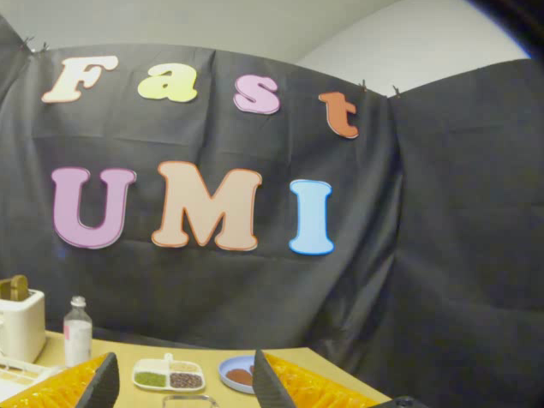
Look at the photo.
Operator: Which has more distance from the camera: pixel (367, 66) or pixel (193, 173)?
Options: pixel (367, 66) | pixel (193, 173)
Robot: pixel (367, 66)
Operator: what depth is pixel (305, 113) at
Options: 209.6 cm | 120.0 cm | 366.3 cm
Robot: 120.0 cm
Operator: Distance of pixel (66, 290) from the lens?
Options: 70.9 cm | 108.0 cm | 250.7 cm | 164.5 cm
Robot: 70.9 cm
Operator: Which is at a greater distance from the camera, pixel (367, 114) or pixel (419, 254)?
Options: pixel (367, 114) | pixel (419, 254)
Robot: pixel (367, 114)
